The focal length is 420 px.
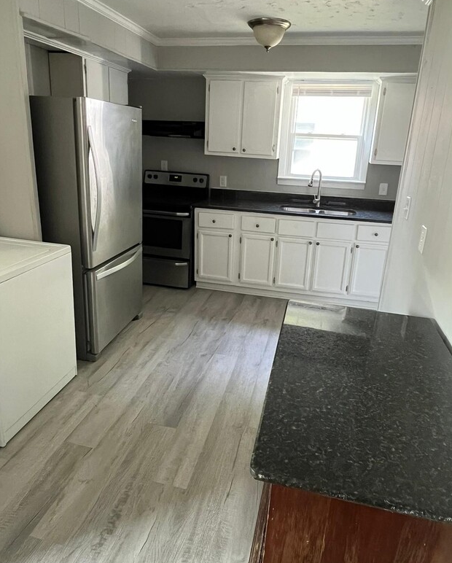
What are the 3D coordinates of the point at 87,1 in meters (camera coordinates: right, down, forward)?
(-0.89, -1.82, 2.73)

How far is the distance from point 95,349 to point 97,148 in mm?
1324

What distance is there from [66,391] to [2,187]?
50.2 inches

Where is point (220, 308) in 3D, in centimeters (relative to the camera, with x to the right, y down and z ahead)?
(-5, 26, 391)

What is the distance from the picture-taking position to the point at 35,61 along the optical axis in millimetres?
2974

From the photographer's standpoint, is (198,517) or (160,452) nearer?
(198,517)

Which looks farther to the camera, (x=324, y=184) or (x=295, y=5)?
(x=324, y=184)

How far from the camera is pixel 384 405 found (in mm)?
1122

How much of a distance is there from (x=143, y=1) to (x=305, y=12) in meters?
1.06

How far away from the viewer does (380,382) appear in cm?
123

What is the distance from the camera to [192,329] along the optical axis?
344 cm

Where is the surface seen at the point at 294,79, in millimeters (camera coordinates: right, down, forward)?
(667, -1951, 4057)

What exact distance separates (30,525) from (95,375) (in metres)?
1.13

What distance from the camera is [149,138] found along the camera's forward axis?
4673 millimetres

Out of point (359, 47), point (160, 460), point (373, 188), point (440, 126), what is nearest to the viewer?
point (440, 126)

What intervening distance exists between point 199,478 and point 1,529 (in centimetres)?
82

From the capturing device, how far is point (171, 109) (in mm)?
4516

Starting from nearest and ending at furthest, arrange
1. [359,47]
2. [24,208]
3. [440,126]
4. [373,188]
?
1. [440,126]
2. [24,208]
3. [359,47]
4. [373,188]

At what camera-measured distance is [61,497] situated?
5.93 feet

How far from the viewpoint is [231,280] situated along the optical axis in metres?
4.24

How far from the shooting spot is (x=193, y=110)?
4.45 m

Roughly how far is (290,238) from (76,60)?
2.26 meters
